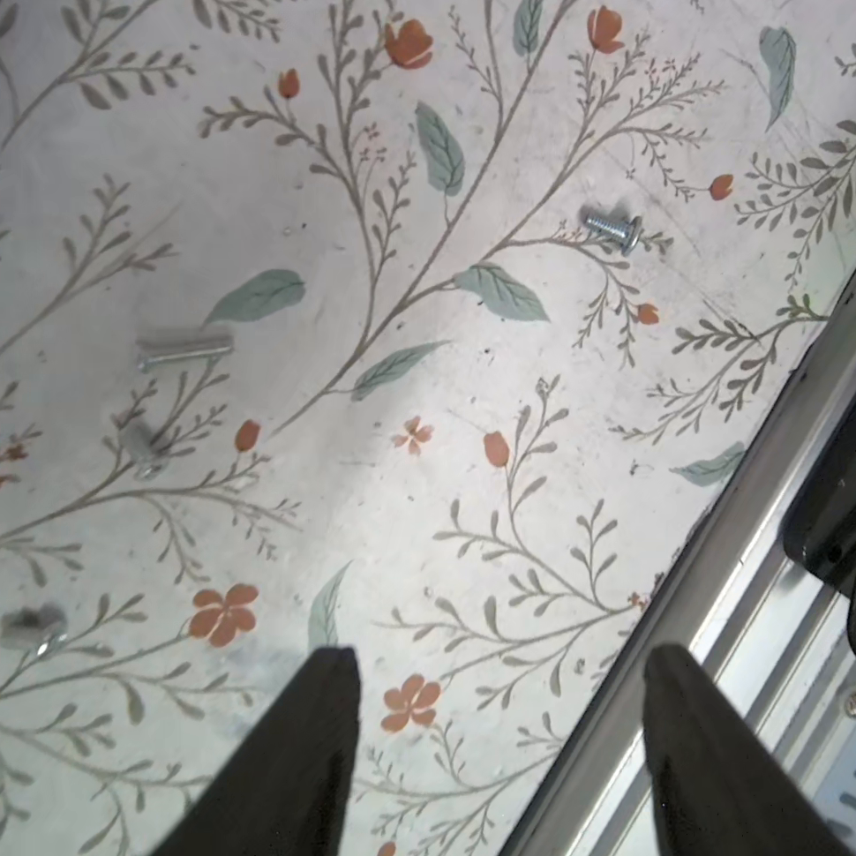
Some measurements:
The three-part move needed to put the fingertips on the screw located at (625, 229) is 30 mm right, 39 mm up and 100 mm forward.
